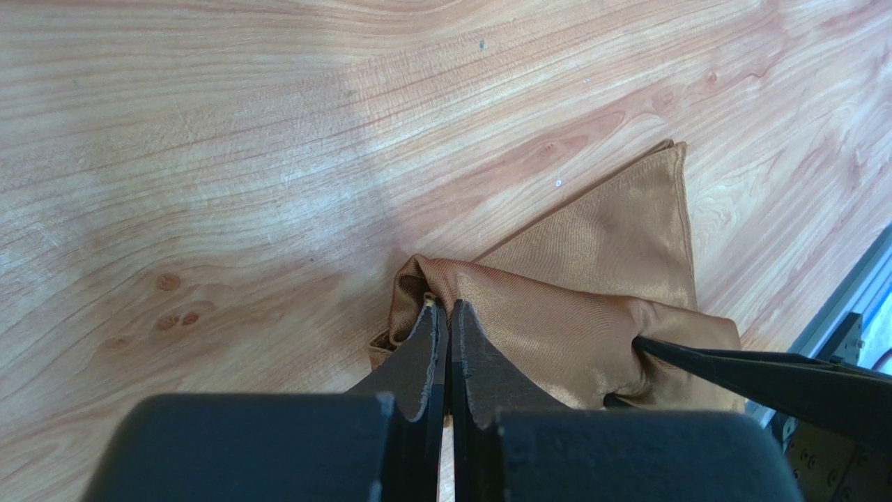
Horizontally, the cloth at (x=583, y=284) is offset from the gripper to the right.
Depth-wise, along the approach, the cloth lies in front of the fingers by 44 mm.
